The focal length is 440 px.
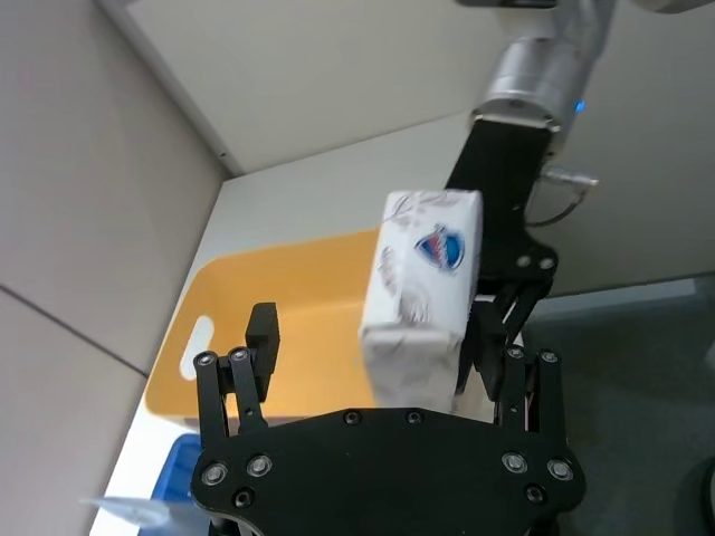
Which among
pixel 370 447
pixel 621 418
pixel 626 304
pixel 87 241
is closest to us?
pixel 370 447

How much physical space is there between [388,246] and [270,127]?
30.66 inches

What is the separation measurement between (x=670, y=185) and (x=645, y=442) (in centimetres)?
59.7

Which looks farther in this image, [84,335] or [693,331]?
[693,331]

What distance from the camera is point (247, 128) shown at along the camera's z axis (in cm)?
85.8

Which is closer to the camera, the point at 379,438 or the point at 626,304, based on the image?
the point at 379,438

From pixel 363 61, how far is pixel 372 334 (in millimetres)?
721

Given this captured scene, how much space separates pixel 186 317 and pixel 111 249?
8.37 inches

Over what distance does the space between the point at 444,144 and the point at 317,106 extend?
0.24 m

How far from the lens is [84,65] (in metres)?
0.62

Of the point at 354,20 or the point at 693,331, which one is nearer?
the point at 354,20

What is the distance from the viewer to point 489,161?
23.4 centimetres

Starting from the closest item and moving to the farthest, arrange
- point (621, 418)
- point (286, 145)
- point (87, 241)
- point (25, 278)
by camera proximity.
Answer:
point (25, 278) < point (87, 241) < point (286, 145) < point (621, 418)

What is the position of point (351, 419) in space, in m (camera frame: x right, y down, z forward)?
(-0.002, 0.042, 0.121)

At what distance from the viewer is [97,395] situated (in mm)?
558

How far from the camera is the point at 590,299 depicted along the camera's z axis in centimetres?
133.0

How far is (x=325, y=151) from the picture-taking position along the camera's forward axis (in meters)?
0.90

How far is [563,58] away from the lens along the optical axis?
0.24 m

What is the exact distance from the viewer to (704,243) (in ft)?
3.54

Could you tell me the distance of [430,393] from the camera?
0.15 metres

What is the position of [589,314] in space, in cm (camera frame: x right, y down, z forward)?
(69.2, 13.8, 129.9)

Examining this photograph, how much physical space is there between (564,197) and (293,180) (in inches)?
22.72

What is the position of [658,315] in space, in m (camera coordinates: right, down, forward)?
(0.852, 0.134, 1.228)
